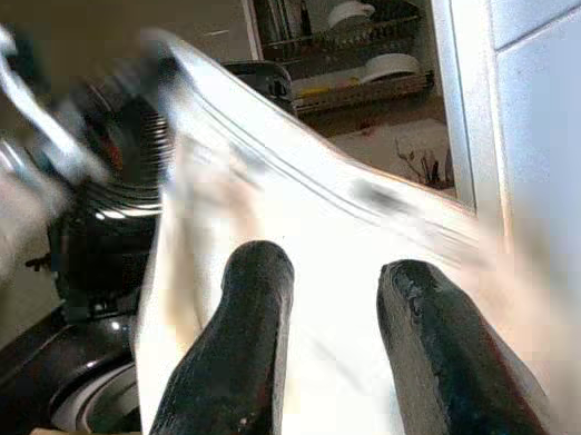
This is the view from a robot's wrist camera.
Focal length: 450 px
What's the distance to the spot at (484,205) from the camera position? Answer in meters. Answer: 0.363 m
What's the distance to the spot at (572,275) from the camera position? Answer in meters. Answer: 0.275 m
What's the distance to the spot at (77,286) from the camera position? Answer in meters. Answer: 0.825 m
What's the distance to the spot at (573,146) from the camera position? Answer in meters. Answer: 0.260 m
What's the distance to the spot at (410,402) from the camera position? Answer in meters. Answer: 0.074 m
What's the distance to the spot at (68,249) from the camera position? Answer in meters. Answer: 0.812 m
